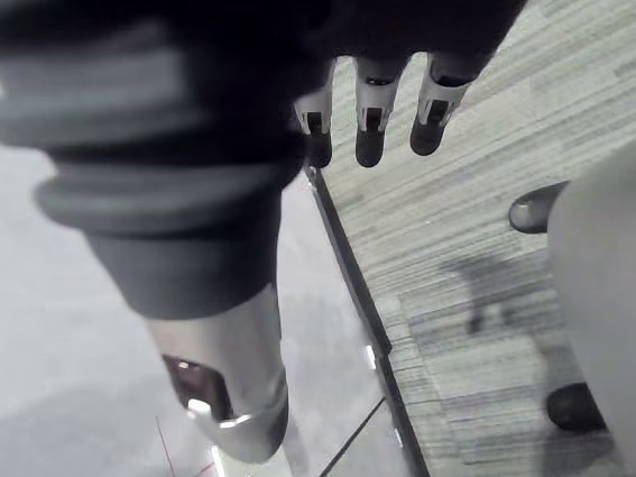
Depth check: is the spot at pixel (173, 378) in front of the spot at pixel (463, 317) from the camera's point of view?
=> Yes
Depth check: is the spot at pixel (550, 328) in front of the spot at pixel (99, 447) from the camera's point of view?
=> No
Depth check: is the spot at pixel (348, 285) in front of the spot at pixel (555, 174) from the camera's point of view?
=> No
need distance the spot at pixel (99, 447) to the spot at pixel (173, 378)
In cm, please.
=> 26.2
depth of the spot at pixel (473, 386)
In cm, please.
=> 60.6
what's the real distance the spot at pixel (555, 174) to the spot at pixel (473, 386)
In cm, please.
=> 38.9
